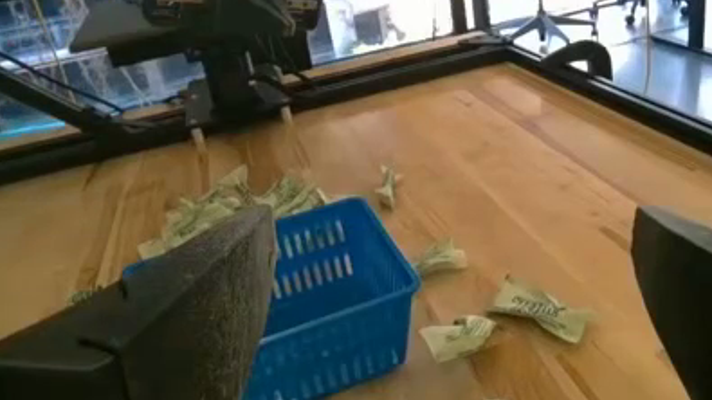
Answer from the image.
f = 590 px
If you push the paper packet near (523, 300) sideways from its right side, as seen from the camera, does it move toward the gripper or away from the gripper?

toward the gripper

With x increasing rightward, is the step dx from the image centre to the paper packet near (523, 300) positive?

yes

